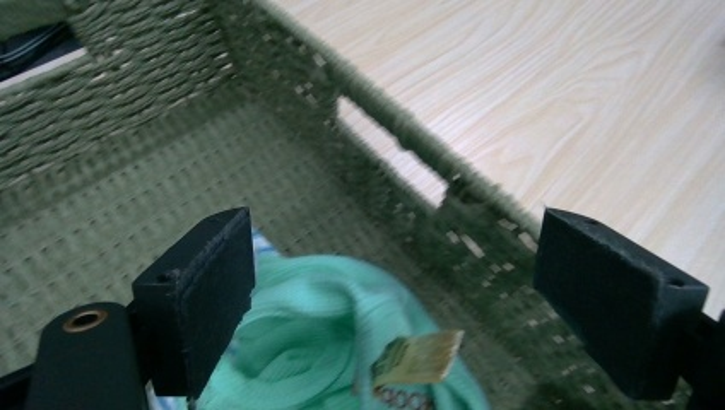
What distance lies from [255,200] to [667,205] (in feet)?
1.027

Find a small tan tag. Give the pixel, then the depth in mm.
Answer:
[419,357], 156 mm

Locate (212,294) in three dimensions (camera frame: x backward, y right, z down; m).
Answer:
(-0.075, -0.030, 0.018)

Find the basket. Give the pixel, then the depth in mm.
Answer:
[402, 144], 169 mm

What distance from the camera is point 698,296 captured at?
0.062m

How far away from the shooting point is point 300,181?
0.279 metres

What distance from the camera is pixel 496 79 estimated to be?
1.130ft

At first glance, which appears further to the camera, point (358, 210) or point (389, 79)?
point (389, 79)

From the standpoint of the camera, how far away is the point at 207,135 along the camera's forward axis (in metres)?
0.298

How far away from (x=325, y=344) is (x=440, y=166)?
0.116 metres

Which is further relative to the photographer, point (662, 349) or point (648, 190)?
point (648, 190)

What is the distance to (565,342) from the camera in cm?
17.1

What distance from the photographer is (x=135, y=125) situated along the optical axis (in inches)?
11.79

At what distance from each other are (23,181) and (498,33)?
434mm

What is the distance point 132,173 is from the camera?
280 mm

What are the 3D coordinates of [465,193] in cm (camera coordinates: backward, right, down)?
(-15.7, 4.4, -0.5)

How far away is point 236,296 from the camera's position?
0.086 m

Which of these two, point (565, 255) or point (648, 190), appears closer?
point (565, 255)
